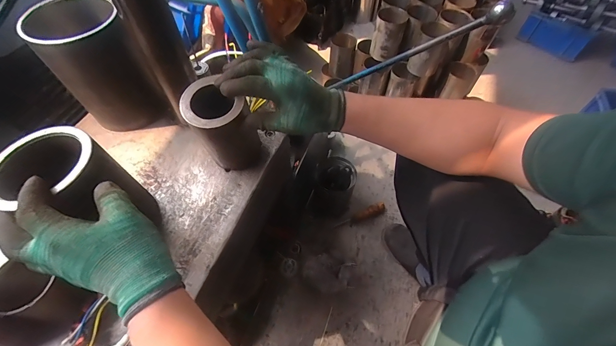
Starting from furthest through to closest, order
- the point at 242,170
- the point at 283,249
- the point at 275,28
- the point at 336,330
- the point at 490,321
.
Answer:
the point at 275,28 → the point at 283,249 → the point at 336,330 → the point at 242,170 → the point at 490,321

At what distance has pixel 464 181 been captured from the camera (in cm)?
45.0

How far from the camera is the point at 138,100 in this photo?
50.9 centimetres

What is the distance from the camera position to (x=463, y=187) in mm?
457

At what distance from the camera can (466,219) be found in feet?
1.562

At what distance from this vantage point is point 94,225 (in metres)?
0.268

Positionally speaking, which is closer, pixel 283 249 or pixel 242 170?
pixel 242 170

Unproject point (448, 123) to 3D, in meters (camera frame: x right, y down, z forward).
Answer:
(0.188, -0.067, 0.383)

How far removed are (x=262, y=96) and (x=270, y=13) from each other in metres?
0.838

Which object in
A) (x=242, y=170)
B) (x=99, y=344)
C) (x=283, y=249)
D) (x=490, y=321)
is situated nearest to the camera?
(x=490, y=321)

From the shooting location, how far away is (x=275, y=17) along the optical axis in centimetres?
107.3

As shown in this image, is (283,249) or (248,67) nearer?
(248,67)

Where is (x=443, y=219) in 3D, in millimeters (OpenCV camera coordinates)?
(229, 79, 487)

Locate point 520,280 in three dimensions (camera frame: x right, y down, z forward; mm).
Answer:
(214, 109, 290)

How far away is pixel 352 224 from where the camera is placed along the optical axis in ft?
3.032

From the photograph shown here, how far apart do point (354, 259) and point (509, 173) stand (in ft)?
1.794

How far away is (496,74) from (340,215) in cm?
98.4

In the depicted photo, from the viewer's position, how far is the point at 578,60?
1288 mm

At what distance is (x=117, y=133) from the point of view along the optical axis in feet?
1.796

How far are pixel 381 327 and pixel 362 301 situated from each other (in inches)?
3.03

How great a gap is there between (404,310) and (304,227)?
0.358 m

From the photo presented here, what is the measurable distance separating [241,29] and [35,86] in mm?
432

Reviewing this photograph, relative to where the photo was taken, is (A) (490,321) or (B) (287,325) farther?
(B) (287,325)
